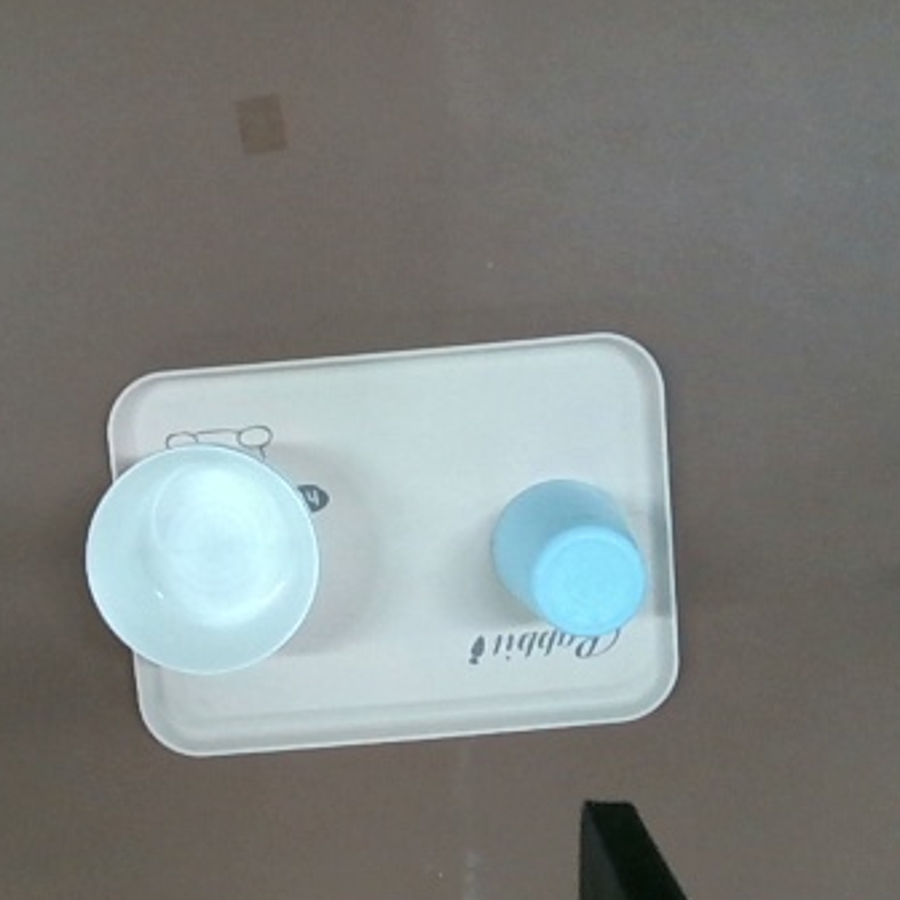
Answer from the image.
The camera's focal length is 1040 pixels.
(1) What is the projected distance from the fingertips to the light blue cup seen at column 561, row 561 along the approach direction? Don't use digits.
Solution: thirty-two centimetres
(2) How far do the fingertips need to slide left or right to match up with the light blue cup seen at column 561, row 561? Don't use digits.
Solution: right: eleven centimetres
